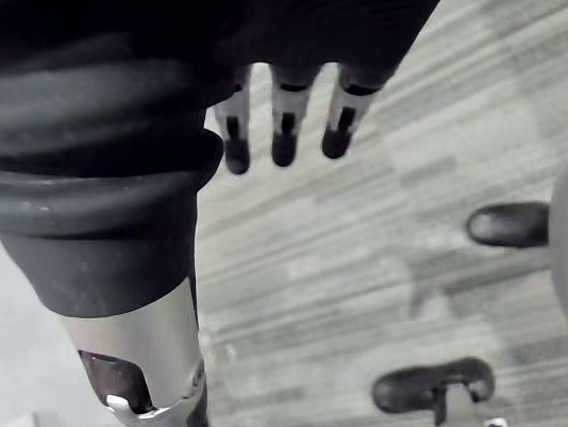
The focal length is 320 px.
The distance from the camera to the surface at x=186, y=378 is 8.0 cm.
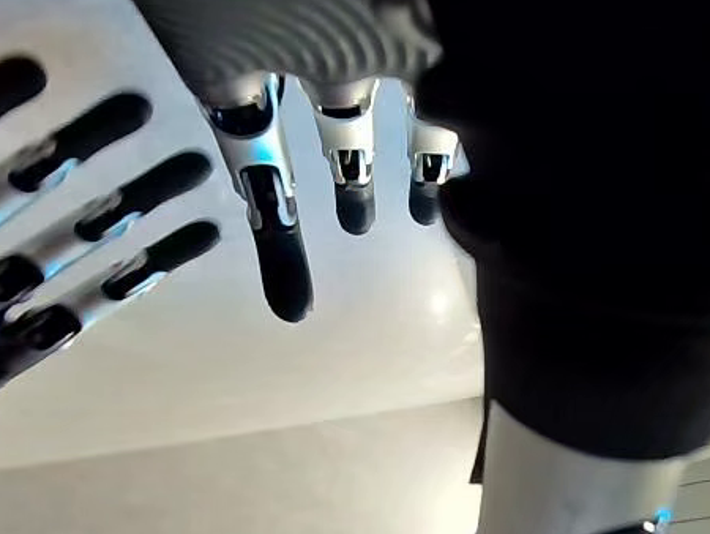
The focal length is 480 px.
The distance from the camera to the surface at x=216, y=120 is 10.8 cm.
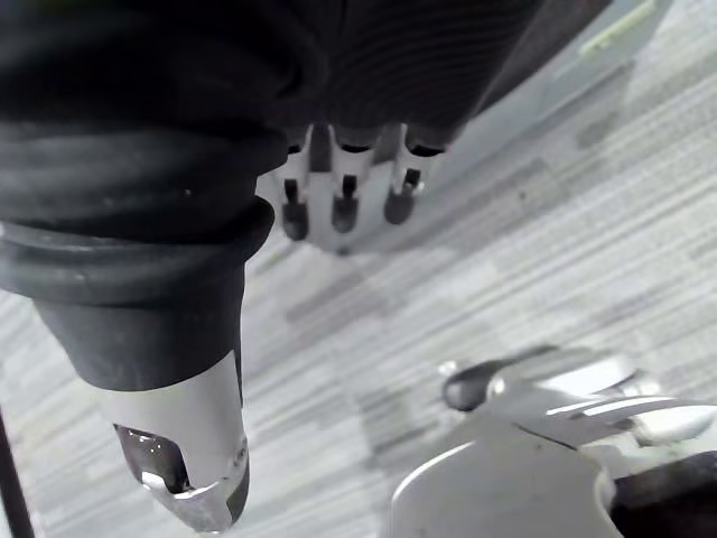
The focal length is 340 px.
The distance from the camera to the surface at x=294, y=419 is 67.7 cm.
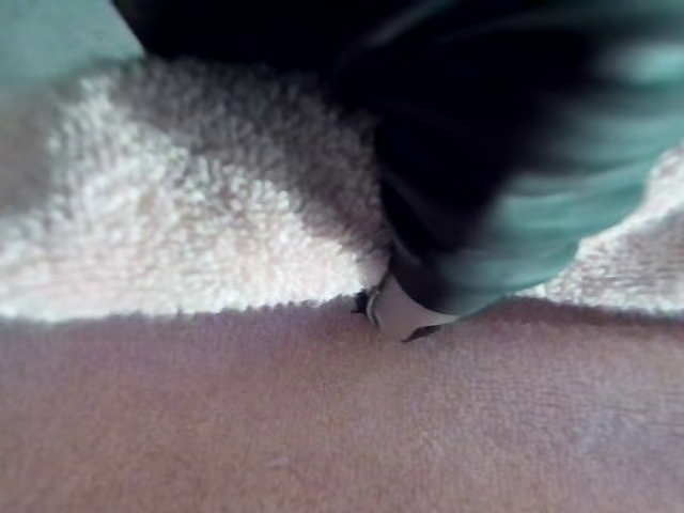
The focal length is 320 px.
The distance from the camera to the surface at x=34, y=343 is 11.6 cm.
